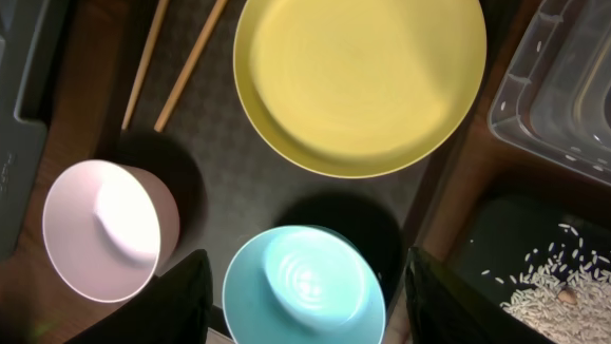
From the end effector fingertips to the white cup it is 30 cm.
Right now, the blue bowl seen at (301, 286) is 20 cm from the gripper tips.
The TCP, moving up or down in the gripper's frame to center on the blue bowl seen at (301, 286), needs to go 15 cm down.
